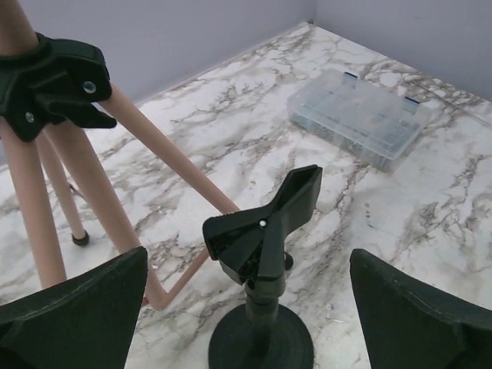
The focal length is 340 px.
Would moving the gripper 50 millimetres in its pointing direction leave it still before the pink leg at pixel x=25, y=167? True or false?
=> False.
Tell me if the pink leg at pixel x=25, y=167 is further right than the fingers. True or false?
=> False.
